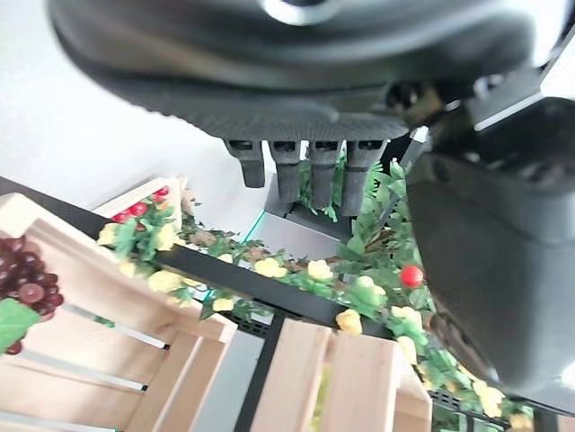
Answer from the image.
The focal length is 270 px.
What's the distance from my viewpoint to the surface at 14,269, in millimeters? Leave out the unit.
265

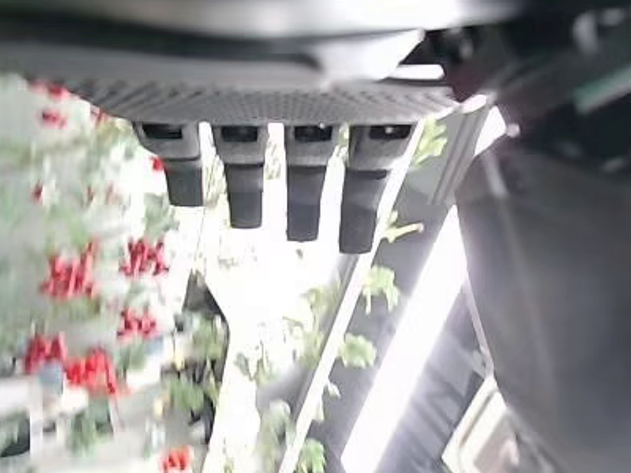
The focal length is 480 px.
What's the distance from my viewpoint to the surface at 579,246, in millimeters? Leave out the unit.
68

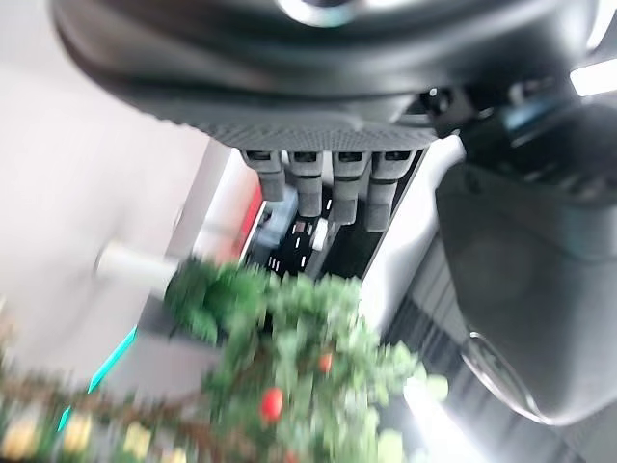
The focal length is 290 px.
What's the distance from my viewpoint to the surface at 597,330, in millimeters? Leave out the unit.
63

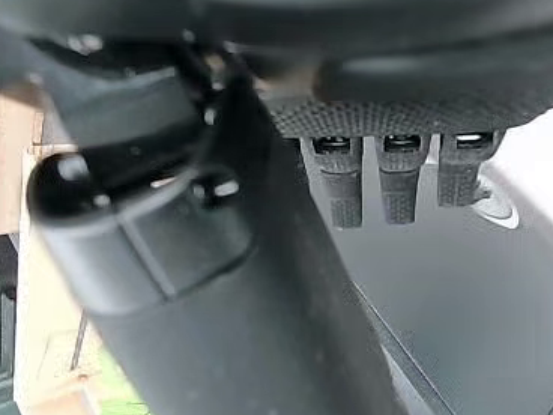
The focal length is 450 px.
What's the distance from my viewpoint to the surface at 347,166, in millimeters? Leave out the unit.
149

